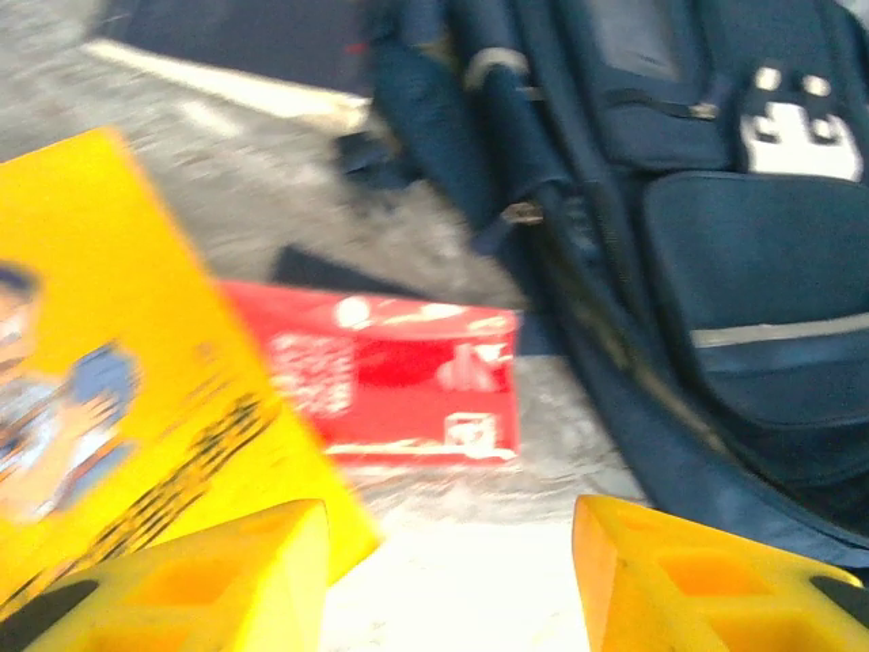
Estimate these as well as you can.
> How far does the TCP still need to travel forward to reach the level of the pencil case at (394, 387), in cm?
~14.9cm
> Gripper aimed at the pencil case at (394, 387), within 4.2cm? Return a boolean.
false
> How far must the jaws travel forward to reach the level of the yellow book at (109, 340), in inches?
~4.4in
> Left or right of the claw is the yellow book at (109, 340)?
left
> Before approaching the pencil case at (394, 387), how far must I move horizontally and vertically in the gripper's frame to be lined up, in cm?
left by 2.2cm, down by 6.8cm
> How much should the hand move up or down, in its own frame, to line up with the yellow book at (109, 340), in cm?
down by 2.4cm
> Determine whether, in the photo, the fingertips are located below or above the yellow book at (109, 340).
below
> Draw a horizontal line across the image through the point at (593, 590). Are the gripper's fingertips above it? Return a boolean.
true
